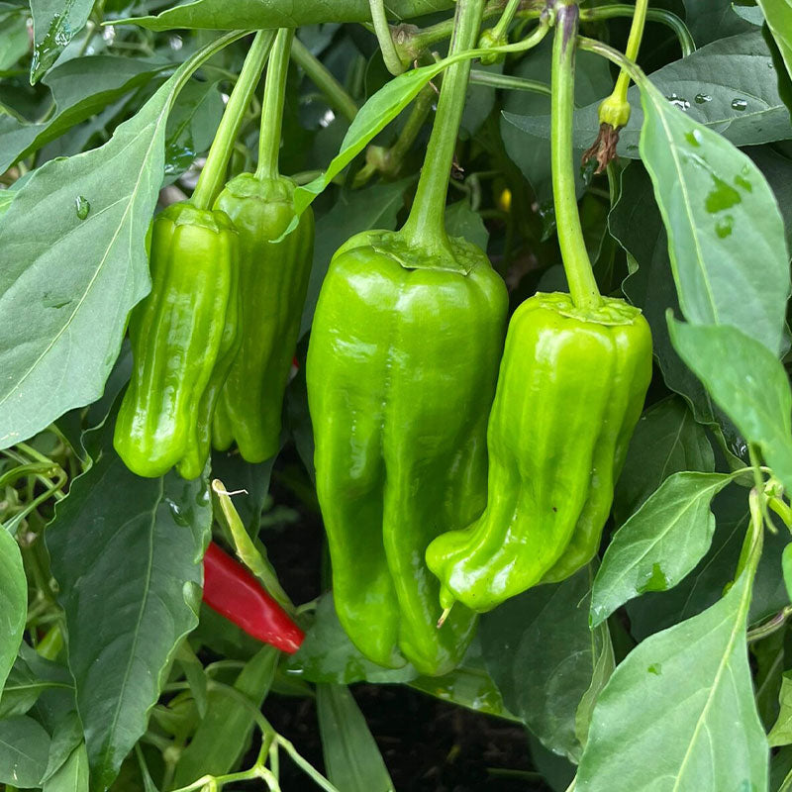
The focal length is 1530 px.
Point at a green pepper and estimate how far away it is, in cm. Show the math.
Position in the image: (188, 312)
Endpoints: (152, 474), (259, 31)
Size in the image = sqrt((259 - 152)^2 + (474 - 31)^2) = 456 px
Physical size: about 9.4 cm
Depth = focal length * physical size / size in the image = 1530 * 9.4 / 456 = 31.5 cm
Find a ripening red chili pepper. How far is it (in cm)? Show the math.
Position in the image: (247, 602)
Endpoints: (204, 559), (296, 650)
Size in the image = sqrt((296 - 204)^2 + (650 - 559)^2) = 129 px
Physical size: about 3.3 cm
Depth = focal length * physical size / size in the image = 1530 * 3.3 / 129 = 39.1 cm
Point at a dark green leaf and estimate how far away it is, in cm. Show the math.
Position in the image: (124, 594)
Endpoints: (103, 787), (112, 425)
Size in the image = sqrt((112 - 103)^2 + (787 - 425)^2) = 362 px
Physical size: about 8.2 cm
Depth = focal length * physical size / size in the image = 1530 * 8.2 / 362 = 34.7 cm
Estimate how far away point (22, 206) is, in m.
0.30
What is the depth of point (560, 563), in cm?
31.4
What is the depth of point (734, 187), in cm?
26.5
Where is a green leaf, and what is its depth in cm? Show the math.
Position in the image: (682, 709)
Endpoints: (623, 790), (757, 548)
Size in the image = sqrt((757 - 623)^2 + (790 - 548)^2) = 277 px
Physical size: about 5.0 cm
Depth = focal length * physical size / size in the image = 1530 * 5.0 / 277 = 27.6 cm
